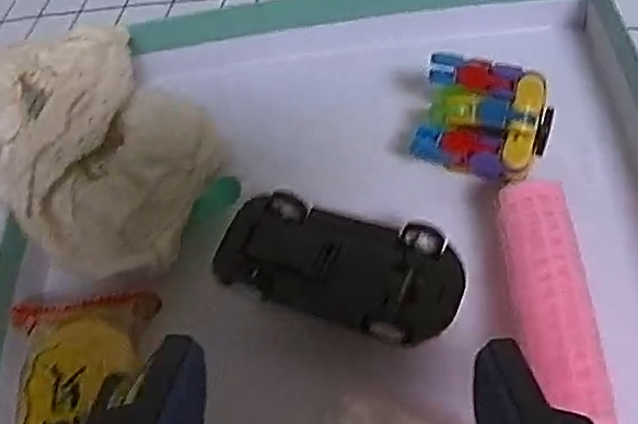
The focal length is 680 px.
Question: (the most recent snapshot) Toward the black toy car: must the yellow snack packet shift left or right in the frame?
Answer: Right

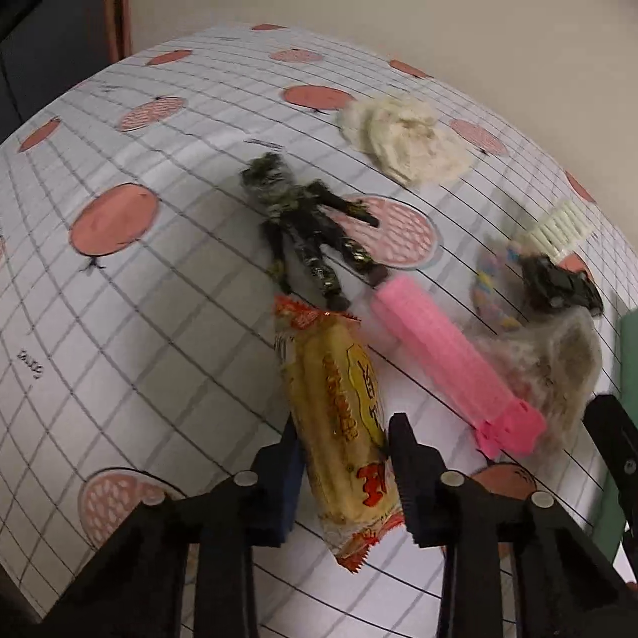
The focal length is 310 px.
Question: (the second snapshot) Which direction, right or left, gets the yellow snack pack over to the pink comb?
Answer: Right

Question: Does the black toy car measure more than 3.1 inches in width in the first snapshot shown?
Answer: No

